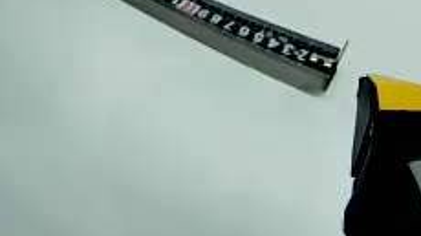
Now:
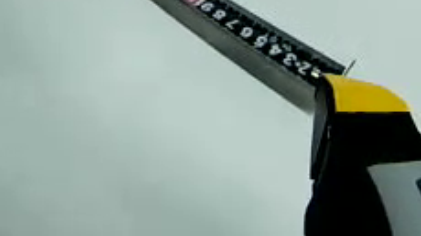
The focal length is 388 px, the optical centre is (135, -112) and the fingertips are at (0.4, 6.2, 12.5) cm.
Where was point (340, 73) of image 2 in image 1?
[337, 56]
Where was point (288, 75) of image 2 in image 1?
[289, 64]
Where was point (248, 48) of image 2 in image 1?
[247, 45]
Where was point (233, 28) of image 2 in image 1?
[231, 29]
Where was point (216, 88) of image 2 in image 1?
[219, 90]
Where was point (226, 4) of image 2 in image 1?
[220, 9]
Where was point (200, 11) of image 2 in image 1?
[197, 19]
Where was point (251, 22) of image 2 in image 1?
[247, 22]
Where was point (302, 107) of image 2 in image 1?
[309, 91]
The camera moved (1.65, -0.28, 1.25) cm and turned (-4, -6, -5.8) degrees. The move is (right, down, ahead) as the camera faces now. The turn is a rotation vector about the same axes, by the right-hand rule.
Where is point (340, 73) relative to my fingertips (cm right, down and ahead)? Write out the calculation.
In image 1: (337, 56)
Lens distortion: too large to triangulate
Estimated depth ≈ 17.1 cm
Right of the camera ≈ 11.1 cm
Down from the camera ≈ 10.0 cm
Offset = (right, down, depth) - fingertips = (11.1, 10.0, 17.1) - (0.4, 6.2, 12.5) = (10.7, 3.8, 4.6) cm
Between the fingers? no
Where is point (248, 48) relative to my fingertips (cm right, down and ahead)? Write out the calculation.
In image 1: (247, 45)
Lens distortion: noticeable, but triangulation still works here
With the camera's turn undone = (247, 45) rotated by (4, 6, 5.8) degrees = (273, 32)
Parallax in x = 273 - 248 = 25 px
Pixels from centre = 273 - 135 = 138 px
Depth = (focal length * move right - pixels from centre * move ahead) / parallax = (388 * 1.65 - 138 * 1.25) / 25 = (640.2 - 172.5) / 25 = 467.7 / 25 = 18.7 cm
Right of the camera ≈ 6.0 cm
Down from the camera ≈ 8.5 cm
Offset = (right, down, depth) - fingertips = (6.0, 8.5, 18.7) - (0.4, 6.2, 12.5) = (5.6, 2.3, 6.2) cm
Between the fingers? no
